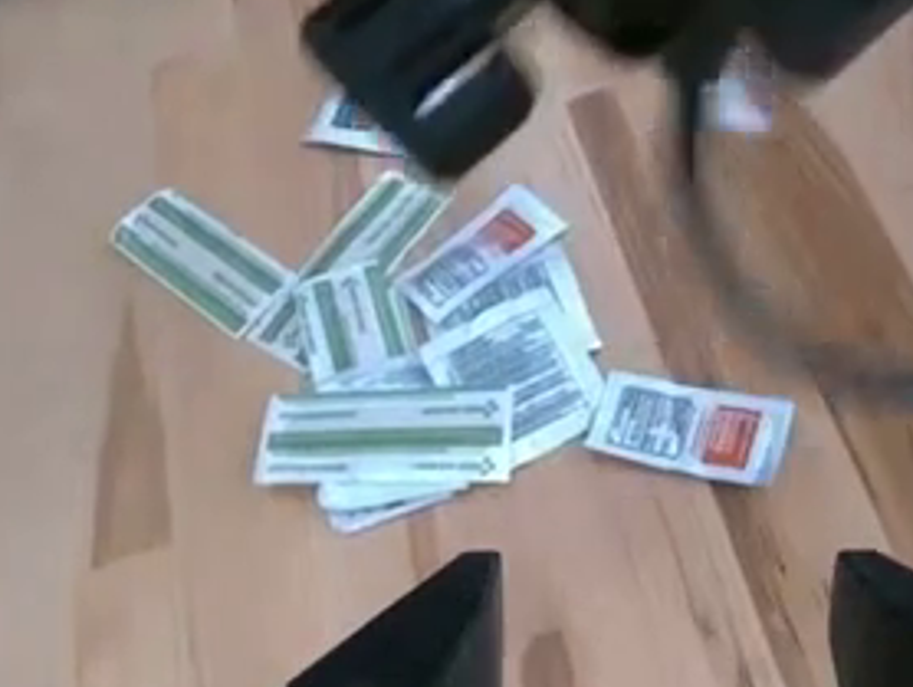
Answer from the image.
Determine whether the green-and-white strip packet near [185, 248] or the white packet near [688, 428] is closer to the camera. Looks like the white packet.
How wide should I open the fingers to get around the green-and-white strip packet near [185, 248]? Approximately 3.5 centimetres.
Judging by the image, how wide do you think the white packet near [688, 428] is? Looks like 2.8 centimetres.
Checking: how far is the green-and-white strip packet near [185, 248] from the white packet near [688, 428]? roughly 22.6 centimetres
